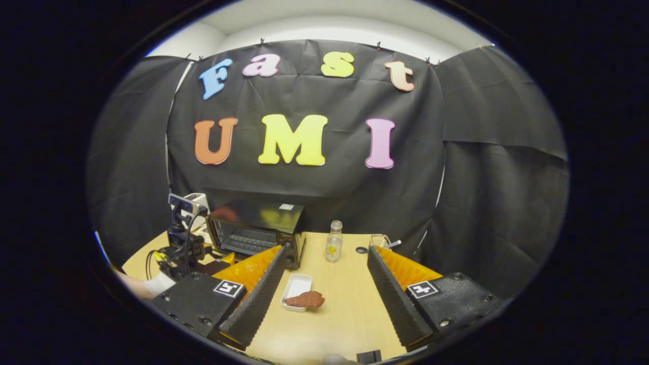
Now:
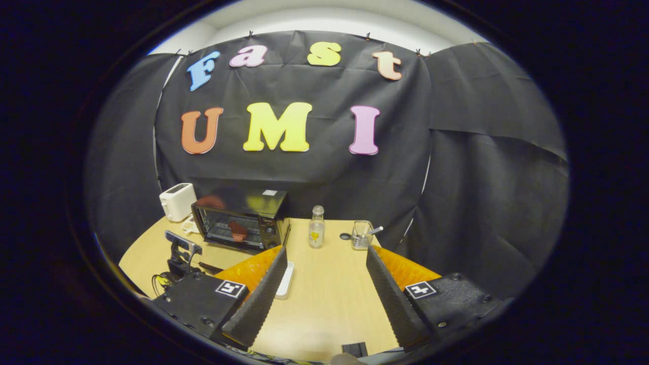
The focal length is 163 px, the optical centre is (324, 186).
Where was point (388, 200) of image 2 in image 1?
[403, 213]
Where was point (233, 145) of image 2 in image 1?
[248, 157]
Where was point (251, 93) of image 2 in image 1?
[266, 103]
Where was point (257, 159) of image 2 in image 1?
[272, 172]
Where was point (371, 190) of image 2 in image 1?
[386, 204]
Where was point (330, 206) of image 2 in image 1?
[347, 220]
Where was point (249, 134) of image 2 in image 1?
[264, 146]
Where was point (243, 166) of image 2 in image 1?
[258, 179]
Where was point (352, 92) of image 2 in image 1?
[367, 104]
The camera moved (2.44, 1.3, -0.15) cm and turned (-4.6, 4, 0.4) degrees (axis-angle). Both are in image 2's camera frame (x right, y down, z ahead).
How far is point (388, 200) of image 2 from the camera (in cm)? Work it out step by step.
Same point in image 1: (403, 213)
Lens distortion: too large to triangulate
Depth by eye ≈ 90.0 cm
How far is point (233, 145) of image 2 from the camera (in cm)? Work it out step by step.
Same point in image 1: (248, 157)
Lens distortion: too large to triangulate
Depth by eye ≈ 73.9 cm
